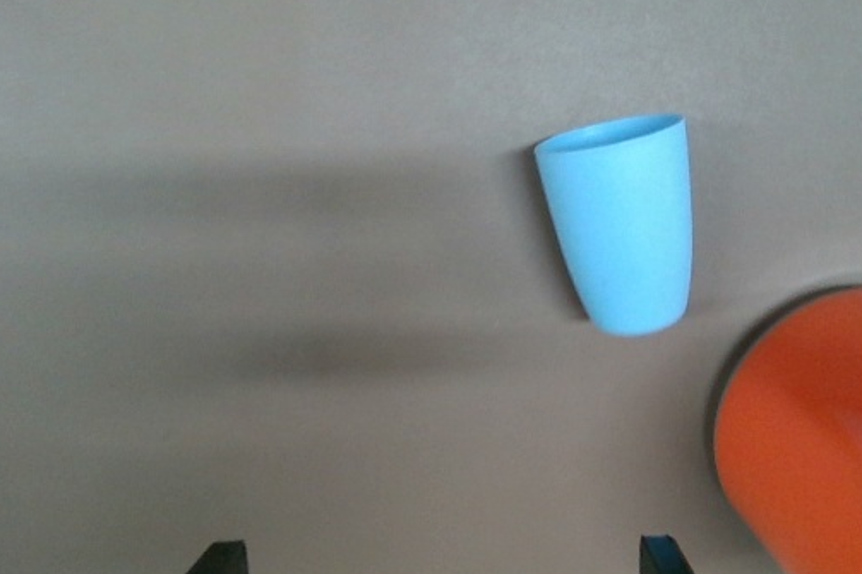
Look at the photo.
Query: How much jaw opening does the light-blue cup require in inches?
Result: 2.6 inches
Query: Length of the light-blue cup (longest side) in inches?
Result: 4.7 inches
